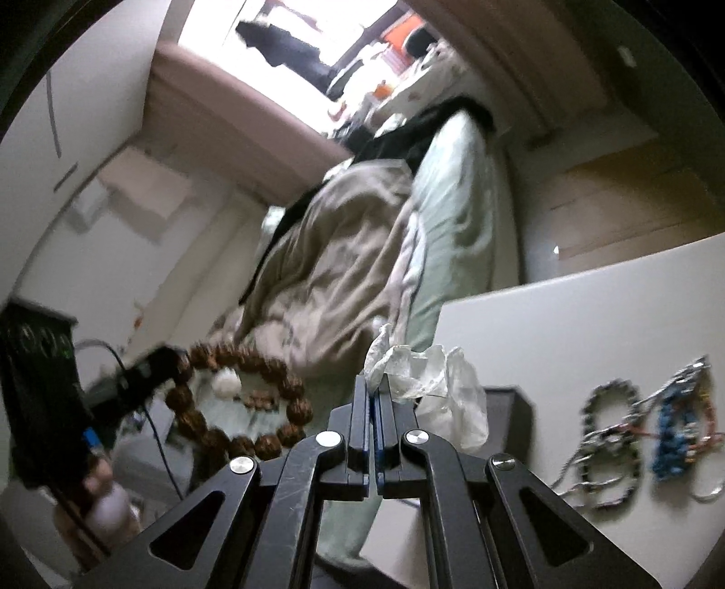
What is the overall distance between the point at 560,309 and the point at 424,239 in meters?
0.346

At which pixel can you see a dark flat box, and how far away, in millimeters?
(508, 408), 191 millimeters

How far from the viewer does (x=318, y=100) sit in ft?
6.796

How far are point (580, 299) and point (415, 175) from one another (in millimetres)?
726

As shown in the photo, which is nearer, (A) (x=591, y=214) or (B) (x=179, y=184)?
(A) (x=591, y=214)

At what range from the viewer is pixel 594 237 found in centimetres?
66.1

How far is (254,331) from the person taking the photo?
83.5cm

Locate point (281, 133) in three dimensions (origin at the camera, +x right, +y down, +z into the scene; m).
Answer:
(-0.588, -1.233, 1.591)

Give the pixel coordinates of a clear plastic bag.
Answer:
(435, 385)

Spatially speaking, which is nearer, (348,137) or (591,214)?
(591,214)

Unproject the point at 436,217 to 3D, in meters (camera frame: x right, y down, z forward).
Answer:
(0.153, -0.207, 0.578)

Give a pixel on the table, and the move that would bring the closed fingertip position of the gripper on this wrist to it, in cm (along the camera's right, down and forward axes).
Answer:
(589, 326), offset (21.9, -2.1, 8.1)

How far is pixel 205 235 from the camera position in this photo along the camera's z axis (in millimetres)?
2000

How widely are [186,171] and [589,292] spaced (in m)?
2.750

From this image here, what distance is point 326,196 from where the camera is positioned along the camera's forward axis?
706 mm

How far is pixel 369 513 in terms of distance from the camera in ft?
0.932

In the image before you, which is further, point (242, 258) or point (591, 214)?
point (242, 258)

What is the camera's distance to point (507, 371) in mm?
265

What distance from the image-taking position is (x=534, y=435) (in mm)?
203

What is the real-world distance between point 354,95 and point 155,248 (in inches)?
82.99
